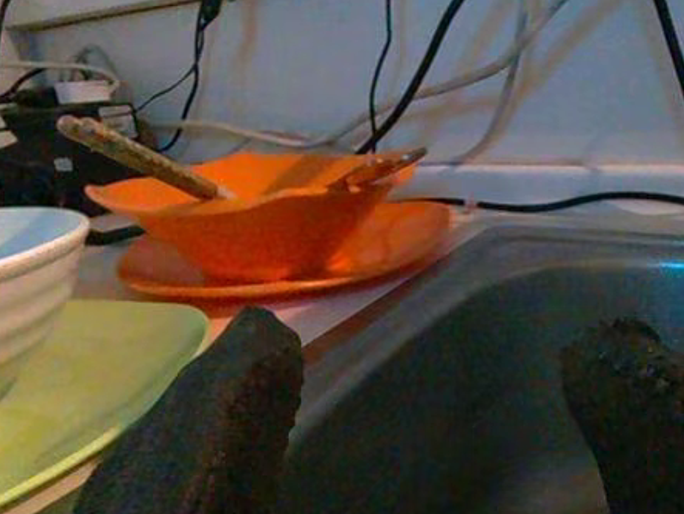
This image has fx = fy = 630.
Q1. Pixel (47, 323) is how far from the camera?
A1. Approximately 20.8 cm.

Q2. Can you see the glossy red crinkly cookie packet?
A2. no

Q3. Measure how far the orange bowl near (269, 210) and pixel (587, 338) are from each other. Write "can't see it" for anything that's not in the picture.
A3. I'd say 22.3 cm.

